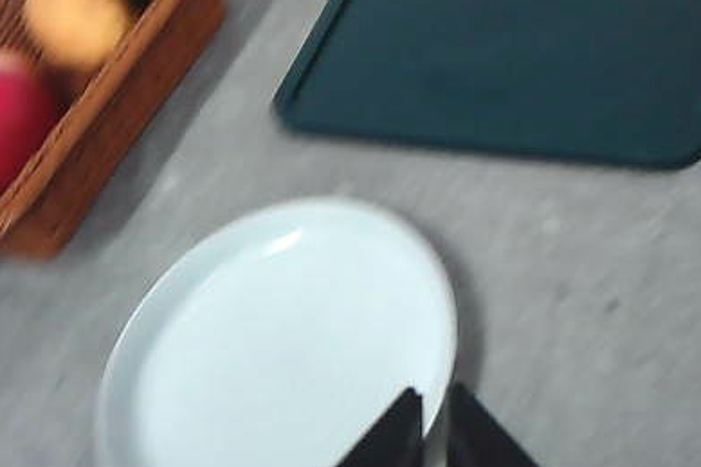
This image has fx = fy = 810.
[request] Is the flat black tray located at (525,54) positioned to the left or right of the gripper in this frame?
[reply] Right.
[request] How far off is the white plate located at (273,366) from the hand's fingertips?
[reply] 11.6 in.
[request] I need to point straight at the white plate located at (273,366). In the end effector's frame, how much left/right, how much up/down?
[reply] Left by 3.1 in, down by 5.6 in.
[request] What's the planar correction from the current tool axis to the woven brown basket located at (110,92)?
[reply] Left by 7.5 in, down by 1.4 in.
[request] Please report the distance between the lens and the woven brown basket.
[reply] 19.1 in.
